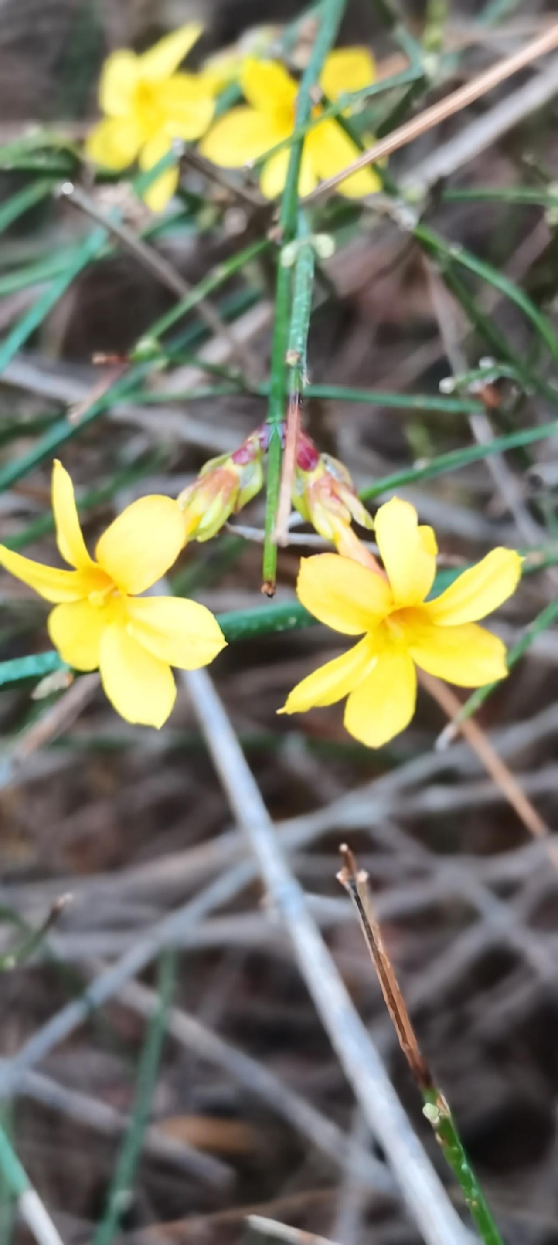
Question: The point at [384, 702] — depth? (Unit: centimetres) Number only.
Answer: 13.0

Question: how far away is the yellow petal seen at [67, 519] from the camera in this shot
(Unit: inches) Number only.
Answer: 4.9

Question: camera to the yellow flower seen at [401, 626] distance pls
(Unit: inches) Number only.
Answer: 5.2

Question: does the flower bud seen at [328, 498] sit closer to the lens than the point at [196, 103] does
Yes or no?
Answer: yes

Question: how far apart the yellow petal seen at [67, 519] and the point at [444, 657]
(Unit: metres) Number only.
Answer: 0.038

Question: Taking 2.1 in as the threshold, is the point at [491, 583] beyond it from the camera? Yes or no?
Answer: yes

